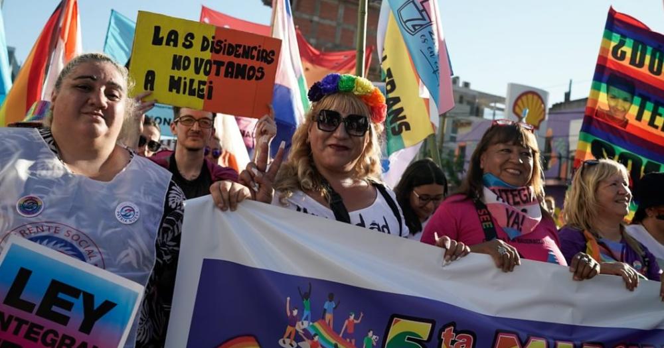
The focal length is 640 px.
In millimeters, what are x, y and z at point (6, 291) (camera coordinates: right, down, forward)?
(-1003, 365, 1976)

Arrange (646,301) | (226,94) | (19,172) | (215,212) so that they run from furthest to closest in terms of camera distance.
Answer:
(226,94), (646,301), (215,212), (19,172)

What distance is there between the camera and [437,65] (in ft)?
19.1

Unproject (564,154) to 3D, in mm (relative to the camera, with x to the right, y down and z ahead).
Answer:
(15780, -1306, 43406)

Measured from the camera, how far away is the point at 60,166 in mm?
2115

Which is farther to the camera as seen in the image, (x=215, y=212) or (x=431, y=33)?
(x=431, y=33)

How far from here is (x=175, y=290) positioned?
2.45 m

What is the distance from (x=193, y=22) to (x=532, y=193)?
2.28 m

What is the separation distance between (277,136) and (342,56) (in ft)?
25.3

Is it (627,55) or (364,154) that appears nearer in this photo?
(364,154)

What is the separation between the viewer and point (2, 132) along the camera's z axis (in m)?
2.12

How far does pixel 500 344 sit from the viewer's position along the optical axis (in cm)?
266

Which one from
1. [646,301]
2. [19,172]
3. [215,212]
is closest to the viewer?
[19,172]

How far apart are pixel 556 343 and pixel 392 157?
3401mm

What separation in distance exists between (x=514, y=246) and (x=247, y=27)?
29.0 ft

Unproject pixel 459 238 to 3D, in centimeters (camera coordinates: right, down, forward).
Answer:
(59, 30, 296)

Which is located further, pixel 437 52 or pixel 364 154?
pixel 437 52

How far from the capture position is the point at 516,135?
10.5 ft

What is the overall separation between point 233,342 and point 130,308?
48cm

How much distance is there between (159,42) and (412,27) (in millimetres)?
2868

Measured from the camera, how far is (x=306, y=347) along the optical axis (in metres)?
2.46

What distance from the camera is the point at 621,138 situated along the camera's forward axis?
551 centimetres

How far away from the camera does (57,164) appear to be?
2113 millimetres
